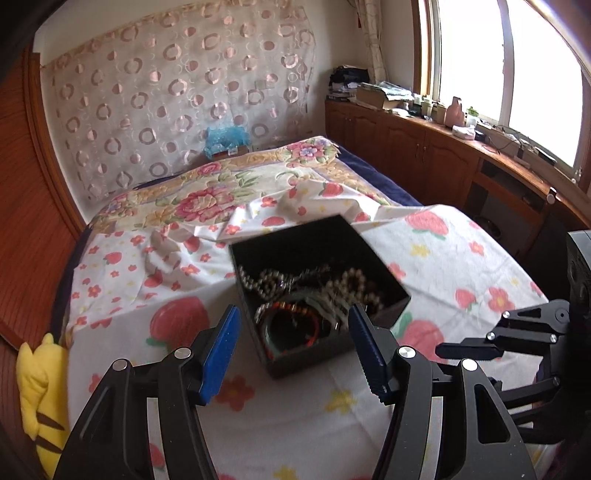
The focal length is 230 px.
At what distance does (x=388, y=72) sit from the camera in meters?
1.411

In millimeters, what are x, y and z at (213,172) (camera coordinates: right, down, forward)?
(-434, -414, 1101)

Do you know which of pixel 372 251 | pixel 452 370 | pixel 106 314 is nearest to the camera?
pixel 452 370

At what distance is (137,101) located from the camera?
1128 millimetres

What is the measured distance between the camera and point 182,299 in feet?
0.790

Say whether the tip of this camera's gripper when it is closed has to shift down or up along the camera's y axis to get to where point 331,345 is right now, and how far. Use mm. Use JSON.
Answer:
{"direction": "down", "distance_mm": 34}

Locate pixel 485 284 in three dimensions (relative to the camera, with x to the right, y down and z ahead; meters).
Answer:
(0.261, 0.045, 0.228)

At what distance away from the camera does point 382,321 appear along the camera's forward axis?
170 mm

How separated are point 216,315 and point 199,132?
1.851 metres

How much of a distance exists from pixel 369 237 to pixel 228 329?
0.819 feet

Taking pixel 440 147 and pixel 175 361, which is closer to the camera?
pixel 175 361

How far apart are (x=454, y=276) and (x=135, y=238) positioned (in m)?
0.993

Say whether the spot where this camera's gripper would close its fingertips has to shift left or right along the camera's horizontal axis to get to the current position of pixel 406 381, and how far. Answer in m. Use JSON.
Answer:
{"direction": "right", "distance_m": 0.038}

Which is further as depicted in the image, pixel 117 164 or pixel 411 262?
pixel 117 164

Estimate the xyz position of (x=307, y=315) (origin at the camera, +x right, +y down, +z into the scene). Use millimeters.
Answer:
(11, 60, 207)

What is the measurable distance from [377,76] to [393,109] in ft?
1.597

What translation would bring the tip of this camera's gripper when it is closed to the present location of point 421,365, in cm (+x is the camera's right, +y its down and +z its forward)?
(4.6, 0.6, -6.5)

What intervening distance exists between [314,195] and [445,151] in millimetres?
928

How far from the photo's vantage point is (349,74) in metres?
1.492

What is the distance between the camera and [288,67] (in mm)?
1443

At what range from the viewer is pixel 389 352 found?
0.076 meters

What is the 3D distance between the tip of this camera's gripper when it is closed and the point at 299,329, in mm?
81

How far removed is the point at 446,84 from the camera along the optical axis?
45.72 inches

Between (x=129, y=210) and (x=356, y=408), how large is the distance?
3.880 ft

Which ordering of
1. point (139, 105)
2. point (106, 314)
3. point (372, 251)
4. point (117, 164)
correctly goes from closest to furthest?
1. point (372, 251)
2. point (106, 314)
3. point (139, 105)
4. point (117, 164)

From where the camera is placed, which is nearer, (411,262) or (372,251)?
(372,251)

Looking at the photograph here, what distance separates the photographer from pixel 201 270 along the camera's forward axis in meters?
0.602
